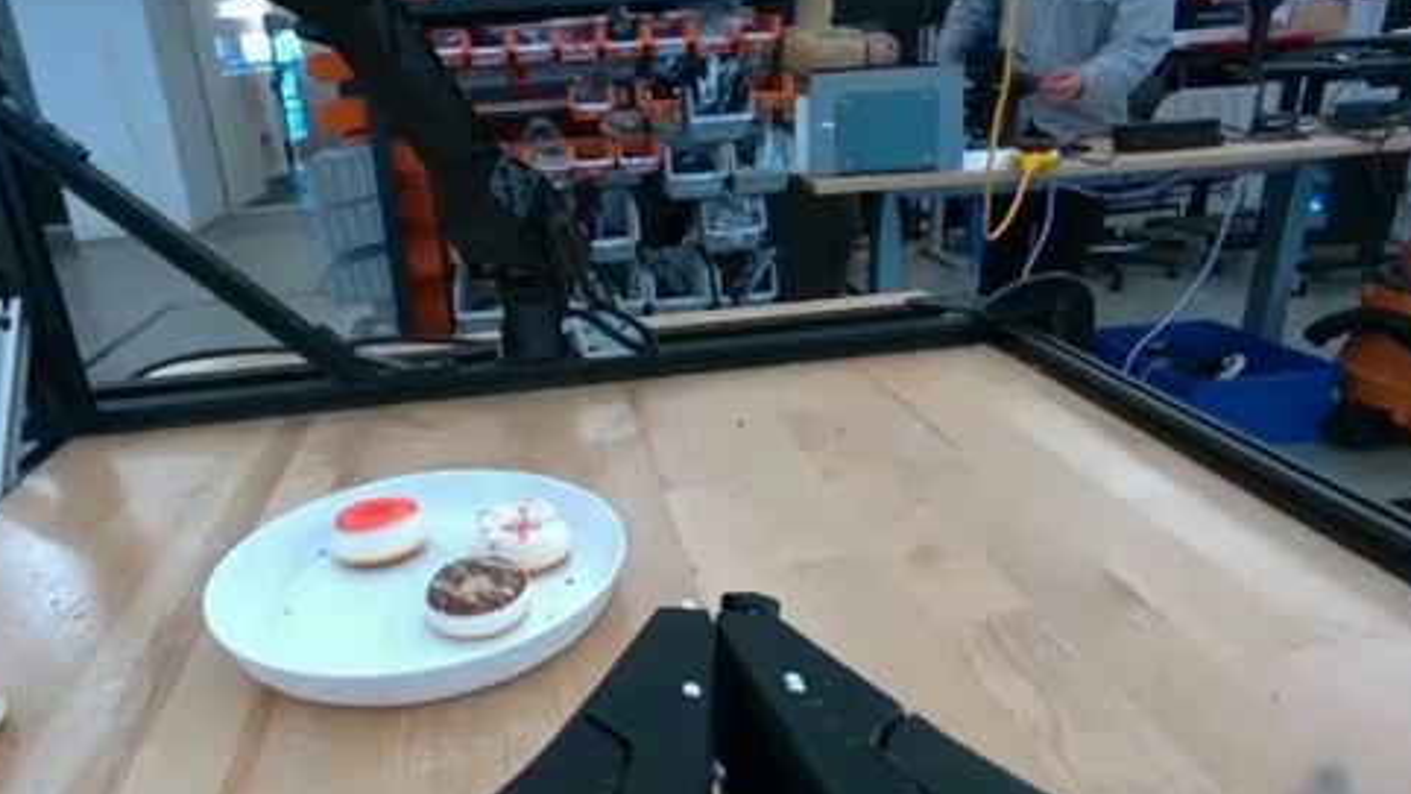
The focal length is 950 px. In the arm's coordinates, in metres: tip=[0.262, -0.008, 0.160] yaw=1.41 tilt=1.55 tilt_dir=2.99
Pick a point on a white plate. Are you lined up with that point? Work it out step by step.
White plate: at (308, 640)
Where the gripper would land, going straight down: below the picture
Offset right in the picture: about -0.165 m
Offset up in the picture: about 0.273 m
Picture right, in the arm's axes = (cos(yaw), sin(yaw)) = (cos(1.41), sin(1.41)) = (0.160, 0.987)
Picture up, in the arm's axes = (-sin(yaw), cos(yaw)) = (-0.987, 0.160)
Move = offset right * picture right + offset up * picture up = -0.165 * (0.160, 0.987) + 0.273 * (-0.987, 0.160) = (-0.296, -0.119) m
New position = tip + move = (0.262, -0.008) + (-0.296, -0.119) = (-0.034, -0.127) m
Distance to move = sqrt((-0.296)^2 + (-0.119)^2) = 0.319 m
Lined up (within 0.02 m)? 0.319 >= 0.02, so no
